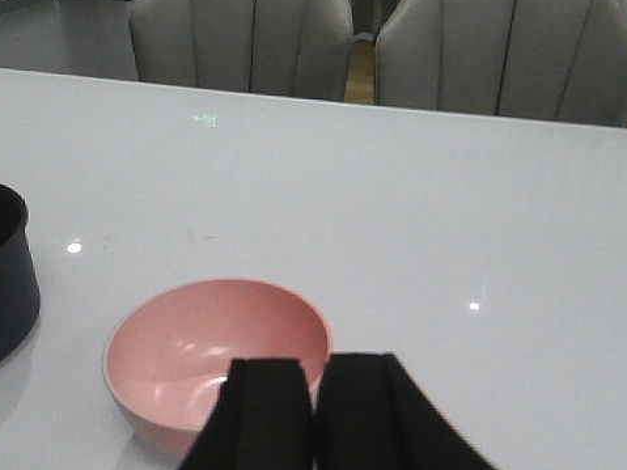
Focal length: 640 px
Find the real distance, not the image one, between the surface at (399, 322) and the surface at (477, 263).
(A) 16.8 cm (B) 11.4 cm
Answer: (B)
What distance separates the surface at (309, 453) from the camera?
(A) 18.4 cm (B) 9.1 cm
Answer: (B)
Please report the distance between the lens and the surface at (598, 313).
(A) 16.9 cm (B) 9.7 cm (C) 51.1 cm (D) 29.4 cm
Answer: (C)
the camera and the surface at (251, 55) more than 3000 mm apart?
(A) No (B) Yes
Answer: (A)
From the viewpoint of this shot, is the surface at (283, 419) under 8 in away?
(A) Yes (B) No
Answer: (A)
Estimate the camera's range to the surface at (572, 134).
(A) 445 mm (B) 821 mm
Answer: (B)
